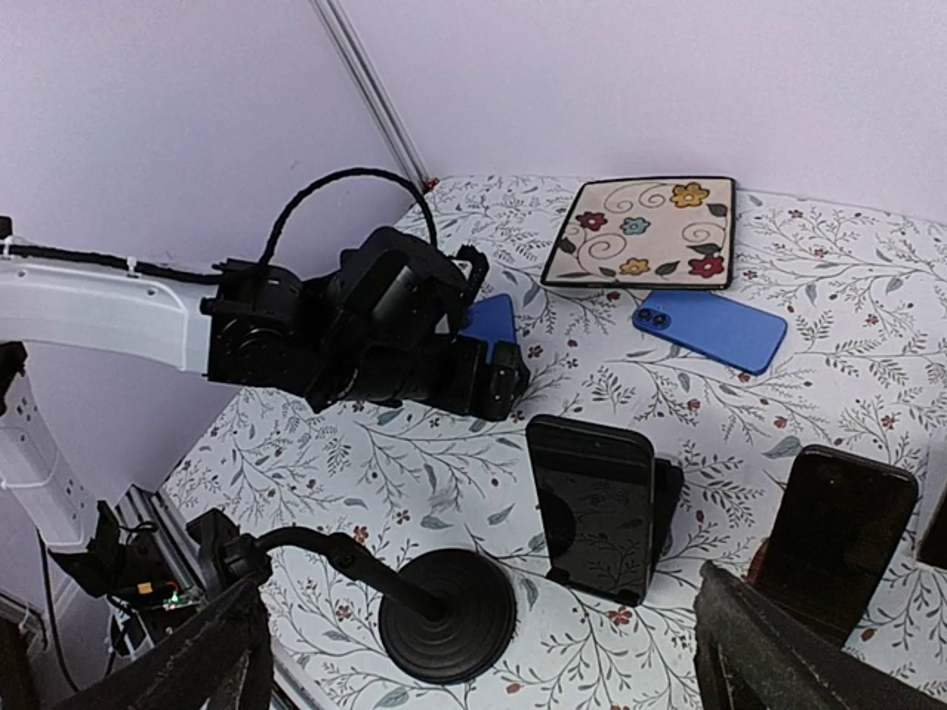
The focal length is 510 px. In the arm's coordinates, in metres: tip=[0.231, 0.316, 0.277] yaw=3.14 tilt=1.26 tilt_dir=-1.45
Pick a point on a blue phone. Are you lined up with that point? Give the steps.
Blue phone: at (742, 336)
Going straight down, the gripper lands at: (631, 699)
Gap right in the picture ~ 0.161 m
Gap up in the picture ~ 0.275 m
Picture right, in the arm's axes = (cos(yaw), sin(yaw)) = (cos(3.14), sin(3.14)) = (-1.000, 0.002)
Picture up, in the arm's axes = (-sin(yaw), cos(yaw)) = (-0.002, -1.000)
Move = gap right * picture right + gap up * picture up = 0.161 * (-1.000, 0.002) + 0.275 * (-0.002, -1.000) = (-0.162, -0.275) m
Target = tip + move = (0.231, 0.316) + (-0.162, -0.275) = (0.069, 0.041) m
Length of the move = sqrt((-0.162)**2 + (-0.275)**2) = 0.319 m
Lined up (within 0.02 m)? 0.319 >= 0.02, so no
